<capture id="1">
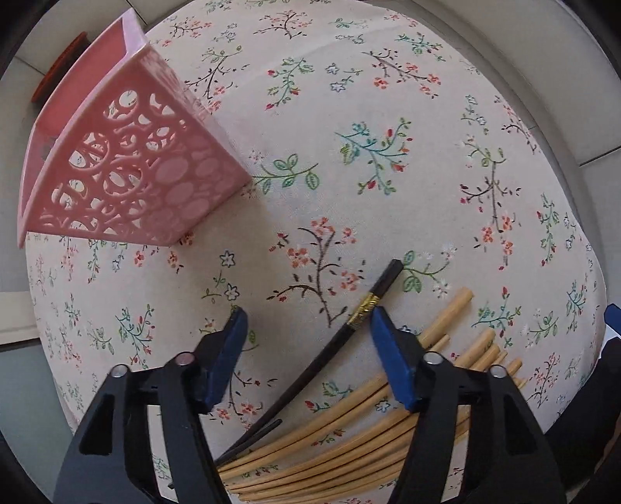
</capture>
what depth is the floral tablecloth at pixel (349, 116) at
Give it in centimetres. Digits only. 12.6
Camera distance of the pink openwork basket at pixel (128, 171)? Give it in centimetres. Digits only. 5.7
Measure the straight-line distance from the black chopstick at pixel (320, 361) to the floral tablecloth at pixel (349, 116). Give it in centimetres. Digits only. 14.1
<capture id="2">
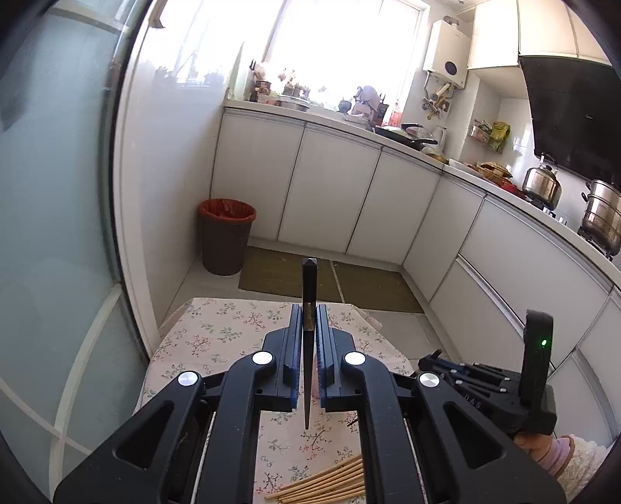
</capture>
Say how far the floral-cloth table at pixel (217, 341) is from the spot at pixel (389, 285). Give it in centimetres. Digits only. 113.2
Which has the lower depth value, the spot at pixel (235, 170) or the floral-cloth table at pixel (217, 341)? floral-cloth table at pixel (217, 341)
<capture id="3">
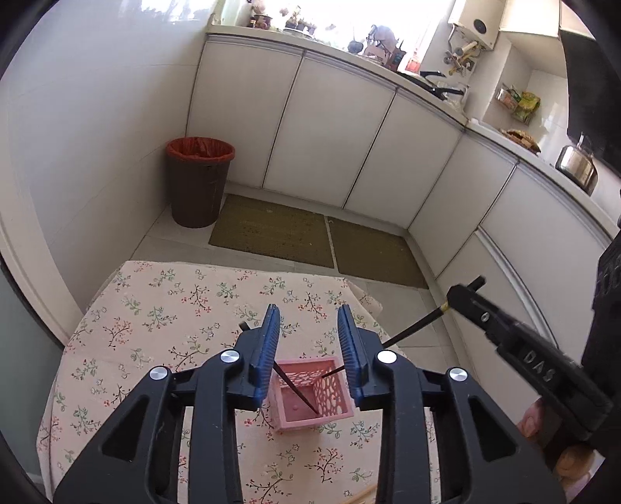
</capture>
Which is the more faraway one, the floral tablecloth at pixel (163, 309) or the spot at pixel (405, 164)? spot at pixel (405, 164)
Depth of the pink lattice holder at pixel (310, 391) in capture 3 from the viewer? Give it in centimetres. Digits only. 29.2
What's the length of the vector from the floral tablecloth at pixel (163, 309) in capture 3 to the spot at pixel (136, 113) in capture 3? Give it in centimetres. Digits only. 54.3
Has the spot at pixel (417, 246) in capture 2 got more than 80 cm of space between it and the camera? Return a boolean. true
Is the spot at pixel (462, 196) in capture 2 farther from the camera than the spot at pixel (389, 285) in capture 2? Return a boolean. false
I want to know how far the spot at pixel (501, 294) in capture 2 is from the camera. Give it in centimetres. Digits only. 70.4
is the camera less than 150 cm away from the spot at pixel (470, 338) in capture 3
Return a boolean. true
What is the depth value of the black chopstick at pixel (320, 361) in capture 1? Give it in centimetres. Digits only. 11.9
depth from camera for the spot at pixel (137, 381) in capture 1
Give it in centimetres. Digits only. 6.2
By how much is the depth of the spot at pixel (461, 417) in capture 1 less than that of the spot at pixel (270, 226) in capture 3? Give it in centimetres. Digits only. 91.2
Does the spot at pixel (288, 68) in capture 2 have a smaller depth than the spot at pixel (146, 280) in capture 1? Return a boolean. false
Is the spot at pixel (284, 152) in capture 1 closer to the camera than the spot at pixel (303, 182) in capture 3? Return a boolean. true
